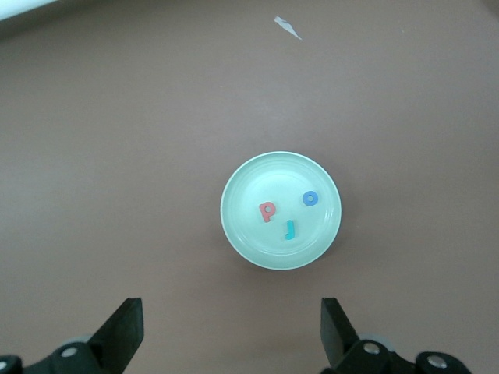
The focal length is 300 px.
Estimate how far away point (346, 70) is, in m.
0.48
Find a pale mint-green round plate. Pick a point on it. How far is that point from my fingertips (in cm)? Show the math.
Where the fingertips would meet: at (232, 304), depth ~ 16.4 cm
Pale mint-green round plate: at (281, 204), depth ~ 51.0 cm
Forward = object depth - fingertip depth = 51.0 - 16.4 = 34.6 cm
Right of the fingertips ~ 6.1 cm
Down from the fingertips ~ -3.8 cm
Straight-line distance = sqrt(forward**2 + right**2 + down**2) = sqrt(34.6**2 + 6.1**2 + (-3.8)**2) = 35.3 cm
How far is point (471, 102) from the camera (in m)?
0.47
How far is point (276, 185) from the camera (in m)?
0.51
